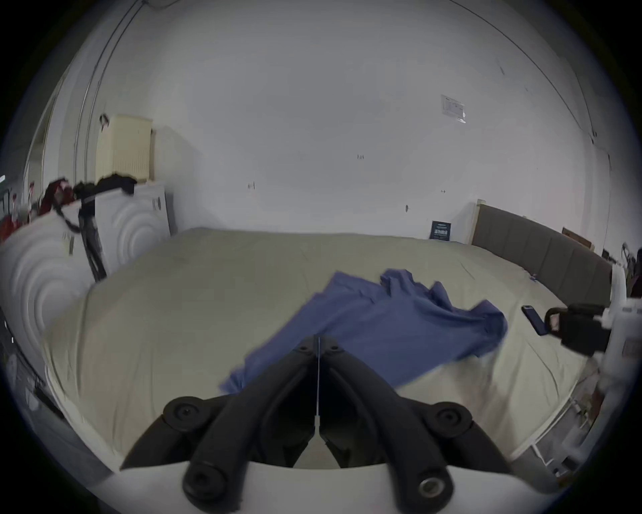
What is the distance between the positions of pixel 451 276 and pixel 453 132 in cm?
106.3

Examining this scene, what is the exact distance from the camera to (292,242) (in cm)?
89.0

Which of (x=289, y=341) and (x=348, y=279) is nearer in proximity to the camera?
(x=289, y=341)

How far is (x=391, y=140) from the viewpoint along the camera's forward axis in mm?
959

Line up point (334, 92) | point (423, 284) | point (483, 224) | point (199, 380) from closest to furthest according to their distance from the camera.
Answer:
point (199, 380), point (423, 284), point (334, 92), point (483, 224)

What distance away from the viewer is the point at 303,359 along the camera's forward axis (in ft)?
0.268

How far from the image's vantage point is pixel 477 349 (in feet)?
0.946

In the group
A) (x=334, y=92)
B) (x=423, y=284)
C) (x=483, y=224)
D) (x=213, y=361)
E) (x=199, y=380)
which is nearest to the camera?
(x=199, y=380)

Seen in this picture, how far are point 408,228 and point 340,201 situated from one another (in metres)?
0.492

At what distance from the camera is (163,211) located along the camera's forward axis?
0.920 m

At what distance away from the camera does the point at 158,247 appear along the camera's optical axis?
2.373 ft

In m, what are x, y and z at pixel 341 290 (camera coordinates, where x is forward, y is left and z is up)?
(0.512, -0.056, -0.089)

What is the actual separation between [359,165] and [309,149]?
309mm

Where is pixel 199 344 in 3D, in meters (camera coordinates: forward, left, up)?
(0.302, 0.242, -0.173)

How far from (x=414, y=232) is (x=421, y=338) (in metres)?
0.994

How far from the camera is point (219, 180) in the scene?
1021 mm

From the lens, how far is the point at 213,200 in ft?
3.505

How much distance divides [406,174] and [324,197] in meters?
0.542

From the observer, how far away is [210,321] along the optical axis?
1.202 feet

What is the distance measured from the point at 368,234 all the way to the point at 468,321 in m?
0.892

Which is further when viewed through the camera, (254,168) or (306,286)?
(254,168)

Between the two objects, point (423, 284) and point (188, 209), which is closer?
point (423, 284)

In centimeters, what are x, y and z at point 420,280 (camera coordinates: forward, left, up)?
(59.6, -34.1, -8.0)
